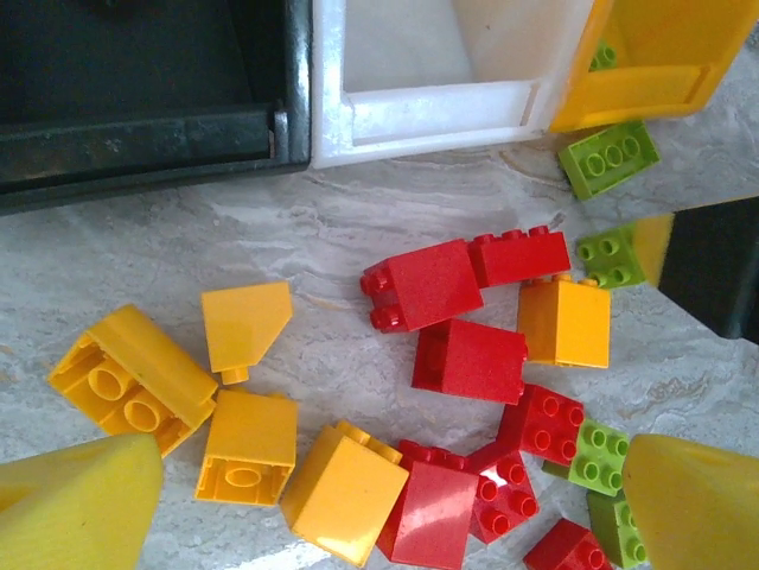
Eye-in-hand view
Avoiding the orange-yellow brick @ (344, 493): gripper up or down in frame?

up

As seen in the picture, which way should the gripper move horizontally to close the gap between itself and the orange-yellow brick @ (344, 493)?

left

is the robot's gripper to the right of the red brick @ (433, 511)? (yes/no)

no

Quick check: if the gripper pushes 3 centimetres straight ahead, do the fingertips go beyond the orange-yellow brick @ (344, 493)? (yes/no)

no

